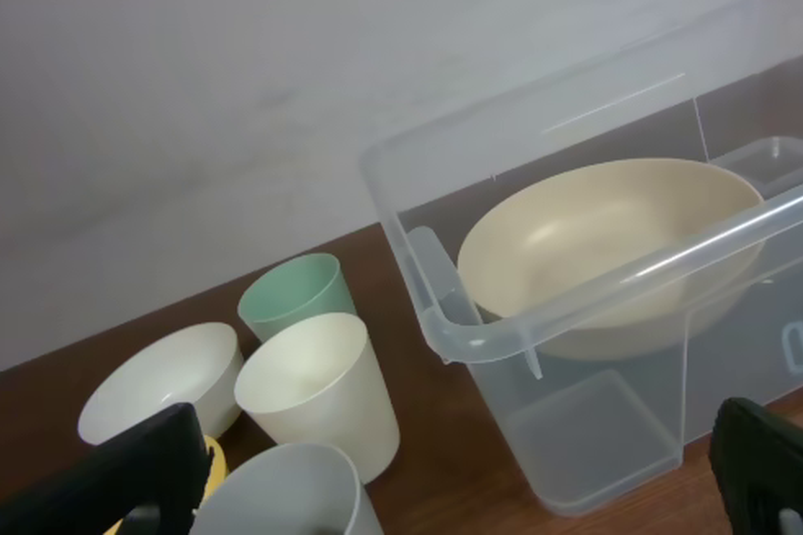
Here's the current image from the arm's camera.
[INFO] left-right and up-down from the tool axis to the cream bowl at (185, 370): 233 millimetres to the left and 218 millimetres down
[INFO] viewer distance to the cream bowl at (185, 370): 441 millimetres
